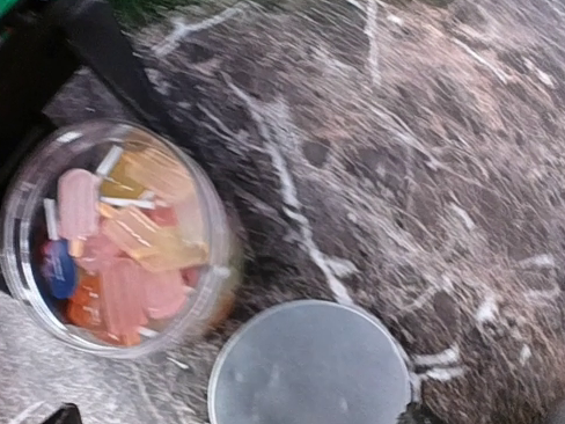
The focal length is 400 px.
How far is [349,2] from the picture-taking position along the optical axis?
0.241m

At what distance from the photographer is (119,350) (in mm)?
130

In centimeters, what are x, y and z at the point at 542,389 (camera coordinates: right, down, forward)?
(13.0, 8.4, 15.4)

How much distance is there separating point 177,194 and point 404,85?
0.148 metres

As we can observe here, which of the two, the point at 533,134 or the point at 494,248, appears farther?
the point at 533,134

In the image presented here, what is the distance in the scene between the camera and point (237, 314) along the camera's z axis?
171 mm

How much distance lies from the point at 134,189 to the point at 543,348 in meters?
0.202

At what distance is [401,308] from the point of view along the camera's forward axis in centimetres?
17.1

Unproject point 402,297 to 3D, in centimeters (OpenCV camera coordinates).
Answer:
(5.5, 3.8, 17.2)

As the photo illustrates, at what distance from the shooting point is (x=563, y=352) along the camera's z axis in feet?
0.522

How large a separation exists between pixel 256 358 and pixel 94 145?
0.108m

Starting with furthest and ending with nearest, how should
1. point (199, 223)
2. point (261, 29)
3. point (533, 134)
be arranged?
point (261, 29), point (533, 134), point (199, 223)

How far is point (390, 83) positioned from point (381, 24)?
0.051 metres

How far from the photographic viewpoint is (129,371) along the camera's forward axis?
0.530 ft

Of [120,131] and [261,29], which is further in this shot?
[261,29]

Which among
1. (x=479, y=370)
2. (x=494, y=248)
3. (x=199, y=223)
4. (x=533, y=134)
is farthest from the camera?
(x=533, y=134)

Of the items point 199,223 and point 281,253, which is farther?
point 281,253

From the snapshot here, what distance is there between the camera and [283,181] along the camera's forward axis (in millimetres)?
194

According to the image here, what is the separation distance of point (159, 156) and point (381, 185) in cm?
10.8

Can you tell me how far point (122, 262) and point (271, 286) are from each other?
0.069 m

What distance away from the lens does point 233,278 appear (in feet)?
0.474

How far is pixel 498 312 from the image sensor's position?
16.8 cm

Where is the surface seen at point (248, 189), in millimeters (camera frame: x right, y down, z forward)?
(-17, -11, 193)
